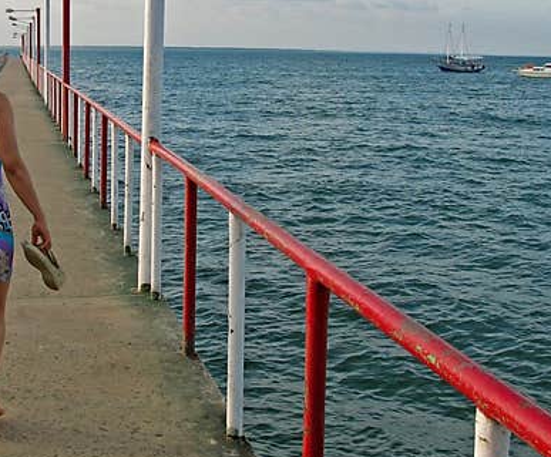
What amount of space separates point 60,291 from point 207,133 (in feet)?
123

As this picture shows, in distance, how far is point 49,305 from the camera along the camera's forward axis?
6.24m

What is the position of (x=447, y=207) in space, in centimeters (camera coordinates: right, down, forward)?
(387, -49, 2383)

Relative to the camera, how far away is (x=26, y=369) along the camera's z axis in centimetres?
500

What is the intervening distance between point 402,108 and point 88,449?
63780mm

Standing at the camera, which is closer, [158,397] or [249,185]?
[158,397]

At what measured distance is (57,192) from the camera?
1078 cm

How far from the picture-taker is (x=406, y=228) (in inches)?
815

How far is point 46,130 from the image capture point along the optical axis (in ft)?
59.6

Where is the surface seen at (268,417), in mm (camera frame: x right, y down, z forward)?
(-71, 1671, 9040)

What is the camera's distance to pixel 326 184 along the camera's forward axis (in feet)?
89.2

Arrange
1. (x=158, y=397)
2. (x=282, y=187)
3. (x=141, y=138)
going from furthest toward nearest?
(x=282, y=187), (x=141, y=138), (x=158, y=397)

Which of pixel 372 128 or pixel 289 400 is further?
pixel 372 128

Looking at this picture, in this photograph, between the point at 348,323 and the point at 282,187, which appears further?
the point at 282,187

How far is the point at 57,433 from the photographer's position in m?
4.17

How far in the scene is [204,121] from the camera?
5059cm

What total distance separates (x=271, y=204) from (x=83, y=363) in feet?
60.5

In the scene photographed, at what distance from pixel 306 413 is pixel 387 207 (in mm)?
20246

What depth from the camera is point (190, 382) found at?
16.1 ft

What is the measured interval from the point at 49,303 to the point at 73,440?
2.28 meters

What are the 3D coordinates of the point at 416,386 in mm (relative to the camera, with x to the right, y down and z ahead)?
(1360, 1547, 10221)

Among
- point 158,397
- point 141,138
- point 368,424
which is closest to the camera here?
point 158,397

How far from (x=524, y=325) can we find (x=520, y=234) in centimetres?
740
